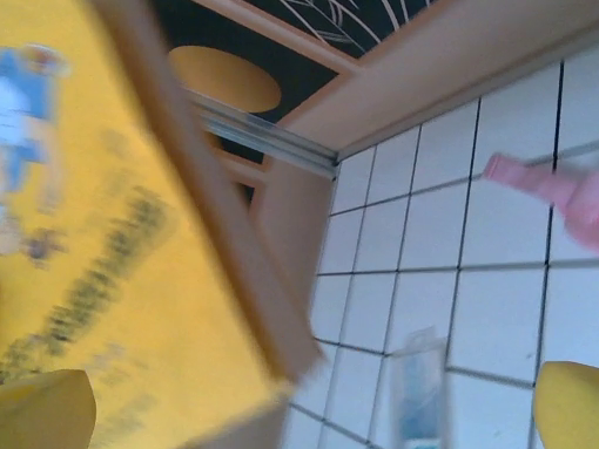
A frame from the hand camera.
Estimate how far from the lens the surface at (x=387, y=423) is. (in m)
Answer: approximately 0.503 m
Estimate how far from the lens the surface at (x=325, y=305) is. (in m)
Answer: approximately 0.695 m
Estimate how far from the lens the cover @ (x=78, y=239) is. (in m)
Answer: approximately 0.177 m
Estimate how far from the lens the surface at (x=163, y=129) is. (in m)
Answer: approximately 0.158 m
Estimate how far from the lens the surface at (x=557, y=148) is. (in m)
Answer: approximately 0.415 m
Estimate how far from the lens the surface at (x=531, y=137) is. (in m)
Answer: approximately 0.441 m
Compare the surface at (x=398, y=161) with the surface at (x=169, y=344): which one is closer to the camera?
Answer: the surface at (x=169, y=344)
